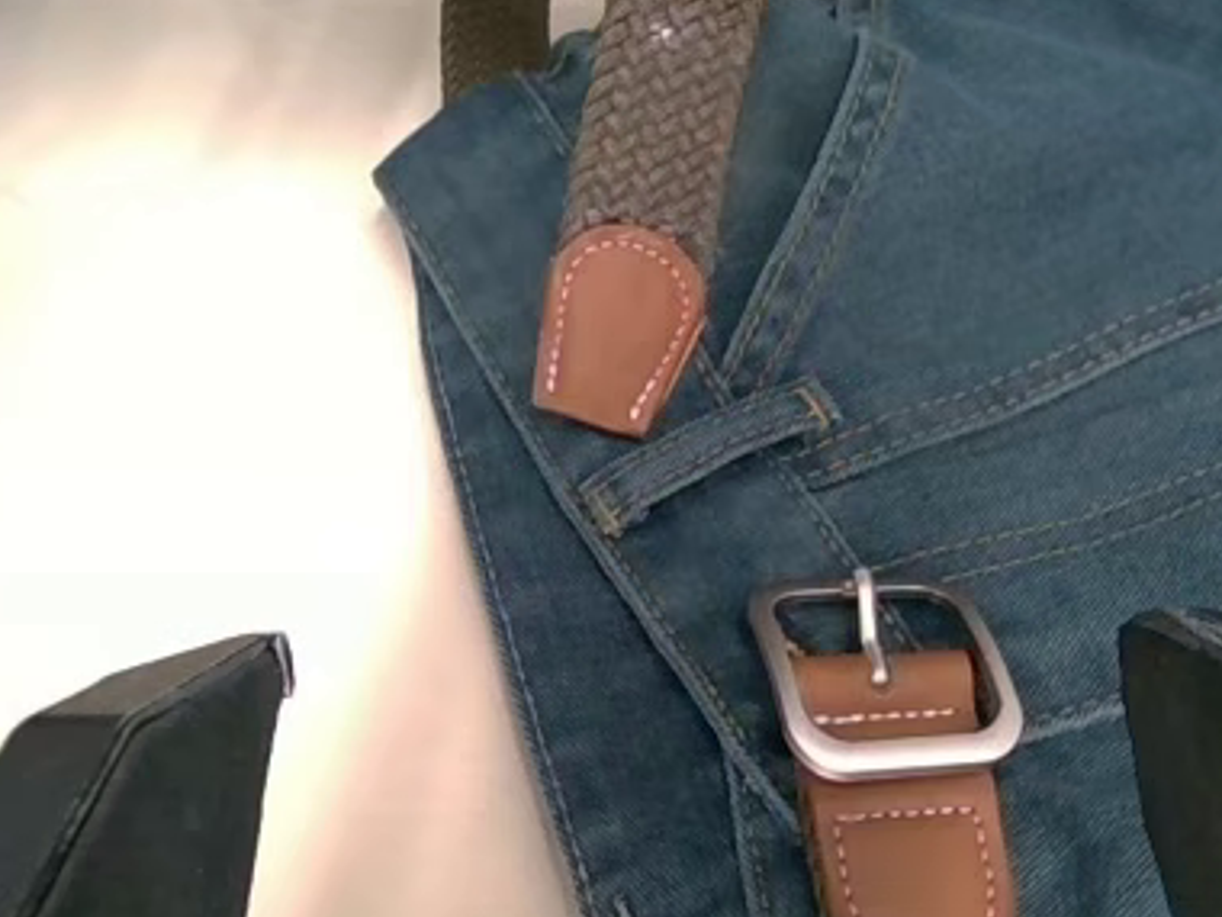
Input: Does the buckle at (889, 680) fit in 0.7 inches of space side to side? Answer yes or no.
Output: no
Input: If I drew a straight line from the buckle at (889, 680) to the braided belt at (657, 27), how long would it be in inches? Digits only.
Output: 5.1
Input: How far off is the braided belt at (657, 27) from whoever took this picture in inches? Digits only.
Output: 9.3
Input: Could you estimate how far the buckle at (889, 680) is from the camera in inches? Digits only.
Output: 8.3
